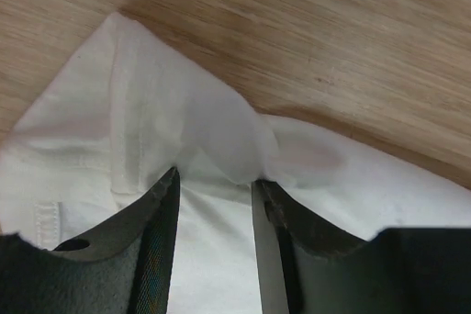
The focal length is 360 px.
Projected onto the approach axis, the distance from the fingertips to the cloth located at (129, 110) comes to 1.1 cm.
Compared with the jaws, the cloth is off to the left.
